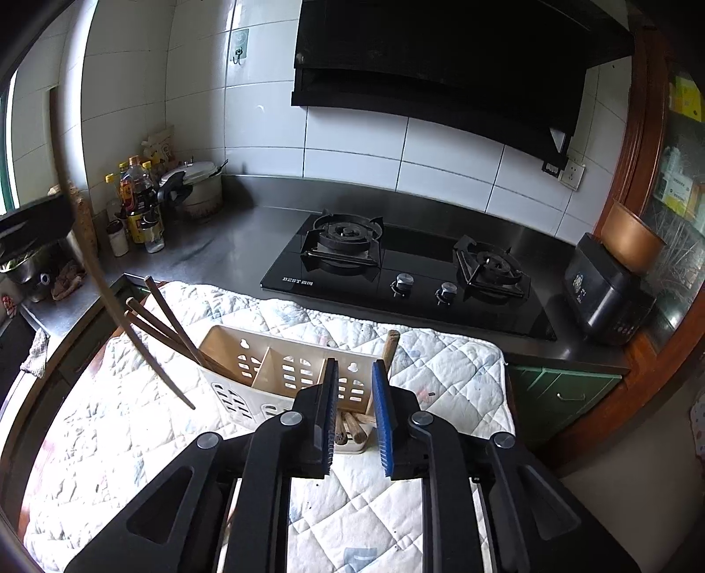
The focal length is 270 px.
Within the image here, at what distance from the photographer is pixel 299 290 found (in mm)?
594

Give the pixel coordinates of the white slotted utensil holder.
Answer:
[282, 375]

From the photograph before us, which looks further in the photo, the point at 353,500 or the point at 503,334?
the point at 503,334

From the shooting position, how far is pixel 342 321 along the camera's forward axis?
1.654 feet

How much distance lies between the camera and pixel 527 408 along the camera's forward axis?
634mm

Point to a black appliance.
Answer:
(608, 300)

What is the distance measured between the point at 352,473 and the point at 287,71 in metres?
1.06

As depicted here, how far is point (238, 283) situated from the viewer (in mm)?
595

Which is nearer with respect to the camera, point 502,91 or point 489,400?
point 489,400

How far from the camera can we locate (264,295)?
57.3 cm

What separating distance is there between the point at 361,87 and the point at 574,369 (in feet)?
3.23

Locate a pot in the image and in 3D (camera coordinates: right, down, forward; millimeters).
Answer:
(194, 190), at (-526, -370, 746)

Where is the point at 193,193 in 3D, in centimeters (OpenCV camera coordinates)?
(-53.3, -36.0, 75.2)

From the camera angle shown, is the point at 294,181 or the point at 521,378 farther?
the point at 294,181

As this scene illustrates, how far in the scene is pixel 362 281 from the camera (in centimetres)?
64.8

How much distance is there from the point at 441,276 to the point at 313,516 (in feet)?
2.08

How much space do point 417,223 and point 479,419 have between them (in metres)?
0.71

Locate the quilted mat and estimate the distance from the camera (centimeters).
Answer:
(419, 353), 46.0 centimeters

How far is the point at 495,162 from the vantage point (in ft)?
2.40

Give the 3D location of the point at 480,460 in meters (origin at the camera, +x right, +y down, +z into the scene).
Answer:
(0.039, 0.048, 0.064)

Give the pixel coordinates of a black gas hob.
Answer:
[406,269]

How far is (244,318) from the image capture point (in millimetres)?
480
